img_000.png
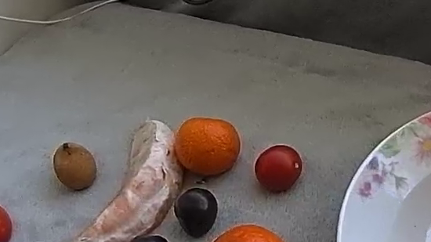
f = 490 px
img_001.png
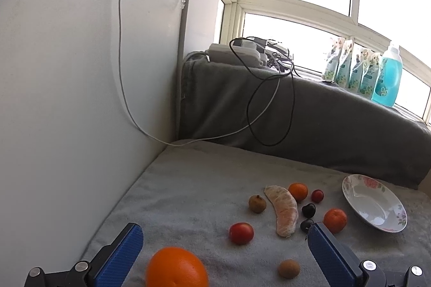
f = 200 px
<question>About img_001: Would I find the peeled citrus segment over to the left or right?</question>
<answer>Right.</answer>
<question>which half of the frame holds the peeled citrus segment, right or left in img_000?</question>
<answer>Left.</answer>
